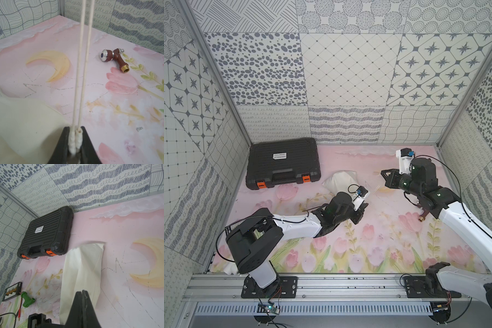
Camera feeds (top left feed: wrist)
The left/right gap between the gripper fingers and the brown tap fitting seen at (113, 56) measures 14.3 cm right.
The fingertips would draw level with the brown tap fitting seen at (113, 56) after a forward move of 26.9 cm.
